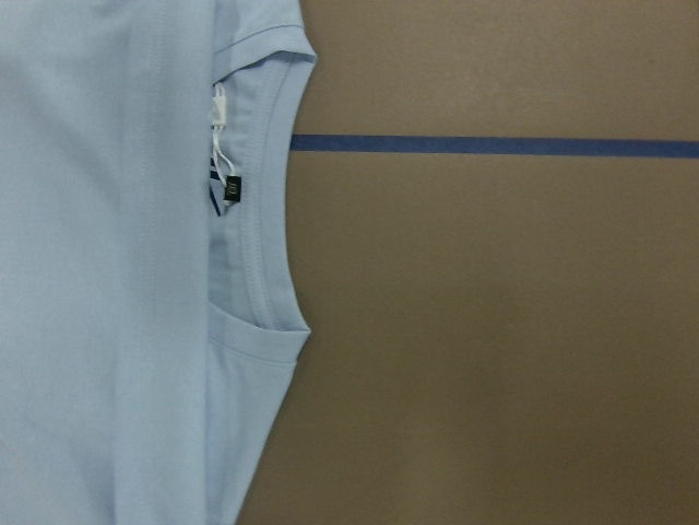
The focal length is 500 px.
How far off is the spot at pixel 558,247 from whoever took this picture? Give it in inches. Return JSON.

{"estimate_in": 10.9}

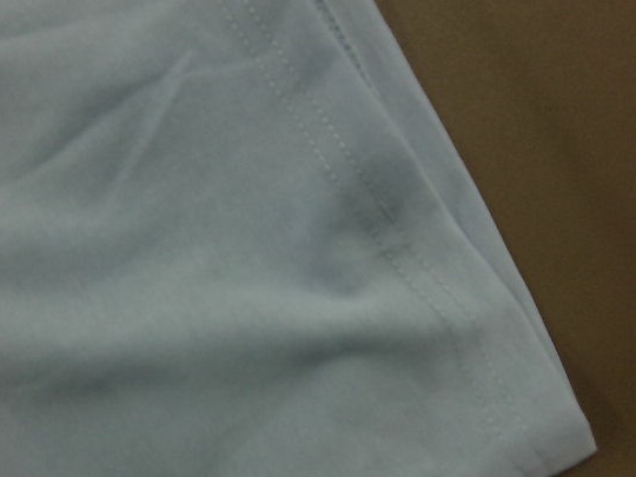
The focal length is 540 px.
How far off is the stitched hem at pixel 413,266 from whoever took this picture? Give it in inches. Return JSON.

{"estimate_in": 5.6}

